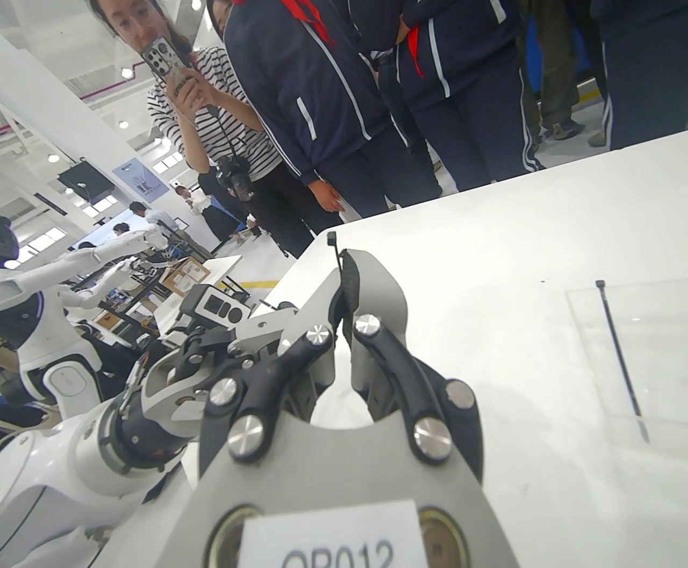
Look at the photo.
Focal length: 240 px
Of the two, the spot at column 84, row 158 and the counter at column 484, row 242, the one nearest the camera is the counter at column 484, row 242.
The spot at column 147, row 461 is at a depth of 7.3 in.
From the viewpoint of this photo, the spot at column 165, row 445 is 7.3 in away.
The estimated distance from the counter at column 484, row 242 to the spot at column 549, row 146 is 63.3 in.
